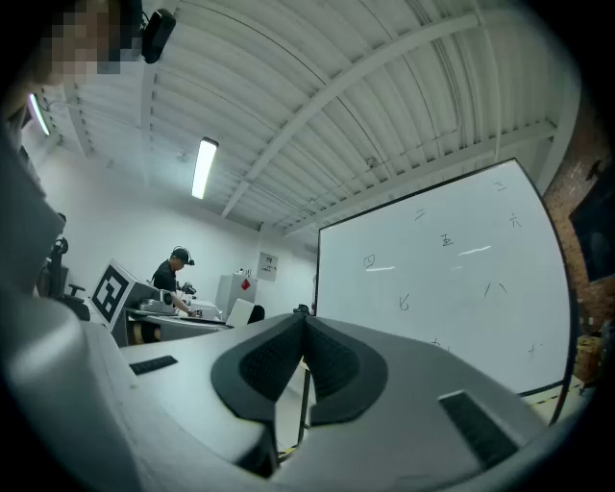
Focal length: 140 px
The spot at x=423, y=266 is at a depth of 0.49 m.
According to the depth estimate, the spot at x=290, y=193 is 2.33 m from the camera.
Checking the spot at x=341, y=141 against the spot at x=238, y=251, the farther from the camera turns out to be the spot at x=238, y=251.
